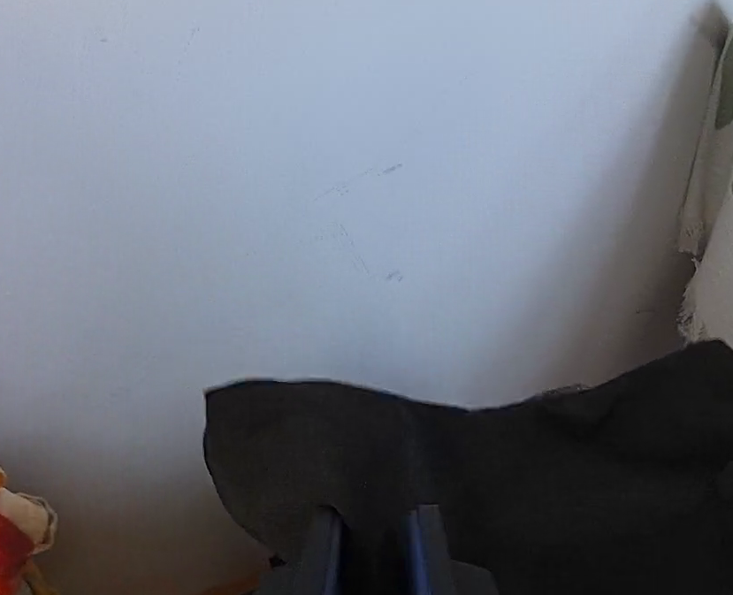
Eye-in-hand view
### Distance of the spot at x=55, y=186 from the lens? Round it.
6 in.

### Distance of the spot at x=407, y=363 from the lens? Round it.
11 in.

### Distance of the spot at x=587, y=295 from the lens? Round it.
14 in.

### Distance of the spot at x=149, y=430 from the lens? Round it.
8 in.

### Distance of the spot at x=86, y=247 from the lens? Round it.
6 in.

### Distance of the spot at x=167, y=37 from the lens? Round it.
6 in.

